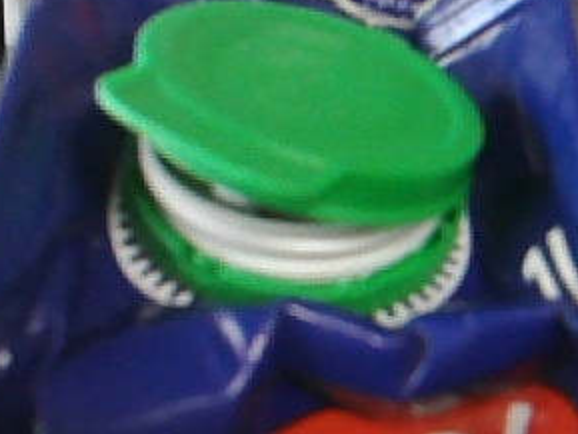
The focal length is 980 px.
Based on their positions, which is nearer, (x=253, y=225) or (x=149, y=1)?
(x=253, y=225)

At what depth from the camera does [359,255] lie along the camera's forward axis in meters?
0.075

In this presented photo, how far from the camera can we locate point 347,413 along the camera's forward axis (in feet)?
0.233

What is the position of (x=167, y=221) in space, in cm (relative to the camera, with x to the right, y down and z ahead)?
(-0.9, 0.0, 7.7)

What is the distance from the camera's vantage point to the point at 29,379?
0.212ft

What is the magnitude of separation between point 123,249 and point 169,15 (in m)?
0.022

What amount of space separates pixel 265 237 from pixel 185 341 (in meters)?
0.011

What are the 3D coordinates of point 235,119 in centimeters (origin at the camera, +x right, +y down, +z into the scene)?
(-0.4, -0.7, 7.4)

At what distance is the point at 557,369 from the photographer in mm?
73

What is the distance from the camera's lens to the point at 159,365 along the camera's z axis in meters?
0.066

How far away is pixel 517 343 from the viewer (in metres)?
0.070

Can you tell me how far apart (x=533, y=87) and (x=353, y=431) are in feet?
0.104

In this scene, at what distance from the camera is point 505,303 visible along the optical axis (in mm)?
78

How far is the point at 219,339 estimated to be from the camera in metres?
0.067

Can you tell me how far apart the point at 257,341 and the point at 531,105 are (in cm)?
3.1

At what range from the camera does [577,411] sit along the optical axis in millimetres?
72

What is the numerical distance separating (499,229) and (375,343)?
0.065 ft

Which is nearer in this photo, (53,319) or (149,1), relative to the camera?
(53,319)

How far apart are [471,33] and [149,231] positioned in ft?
0.120

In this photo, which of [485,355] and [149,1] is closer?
[485,355]

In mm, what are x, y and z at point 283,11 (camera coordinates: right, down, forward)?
(-1, -19, 90)
